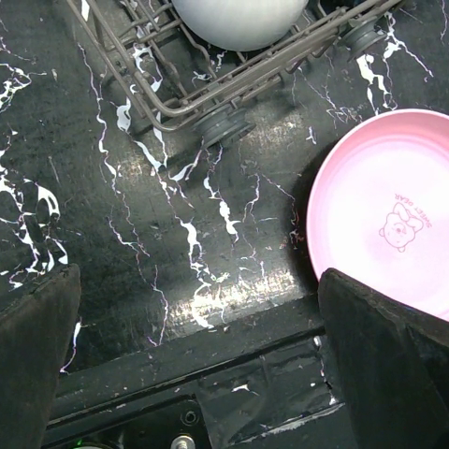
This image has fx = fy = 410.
1. After a horizontal flip (left swapped with right), which half of the image would the part of the pink plate @ (416, 222) be in, left or right?
left
2. Which way should the gripper drift, right or left, to bump into the pink plate @ (416, 222)?
right
